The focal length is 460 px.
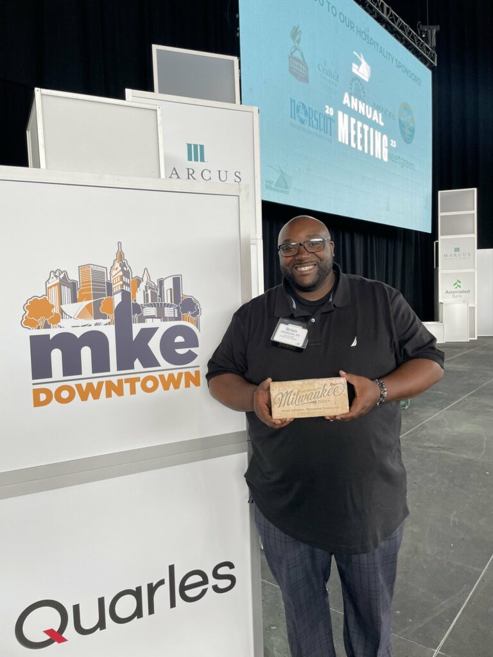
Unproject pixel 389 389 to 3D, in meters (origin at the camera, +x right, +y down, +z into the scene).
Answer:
(0.31, 0.13, 1.00)

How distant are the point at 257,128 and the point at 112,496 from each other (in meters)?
1.88

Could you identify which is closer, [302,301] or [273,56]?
[302,301]

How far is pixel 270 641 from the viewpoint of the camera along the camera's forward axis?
61.3 inches

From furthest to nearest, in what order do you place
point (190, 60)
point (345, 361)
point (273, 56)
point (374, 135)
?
point (374, 135), point (273, 56), point (190, 60), point (345, 361)

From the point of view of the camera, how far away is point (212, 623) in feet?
3.85

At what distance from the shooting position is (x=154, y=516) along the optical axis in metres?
1.08

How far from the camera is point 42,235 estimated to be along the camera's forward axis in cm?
95

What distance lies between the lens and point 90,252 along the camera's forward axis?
1.00 metres

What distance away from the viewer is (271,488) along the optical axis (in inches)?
43.4

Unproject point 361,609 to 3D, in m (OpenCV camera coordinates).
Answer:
(0.28, 0.68, 1.12)

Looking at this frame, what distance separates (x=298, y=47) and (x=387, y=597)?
5.19 m

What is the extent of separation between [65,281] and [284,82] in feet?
14.7

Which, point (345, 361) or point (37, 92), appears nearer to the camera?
point (345, 361)

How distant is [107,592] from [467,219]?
925 centimetres

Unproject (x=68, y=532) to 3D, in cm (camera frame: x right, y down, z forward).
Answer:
(-38, 44, 100)

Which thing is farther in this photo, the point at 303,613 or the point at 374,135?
the point at 374,135

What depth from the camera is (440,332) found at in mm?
8492

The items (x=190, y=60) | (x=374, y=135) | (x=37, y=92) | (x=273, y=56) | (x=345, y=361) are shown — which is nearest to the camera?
(x=345, y=361)

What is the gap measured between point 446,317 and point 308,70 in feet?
17.3

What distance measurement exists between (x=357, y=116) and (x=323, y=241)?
18.6ft

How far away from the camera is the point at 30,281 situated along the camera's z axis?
0.95 metres

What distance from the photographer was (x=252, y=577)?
1.22 m
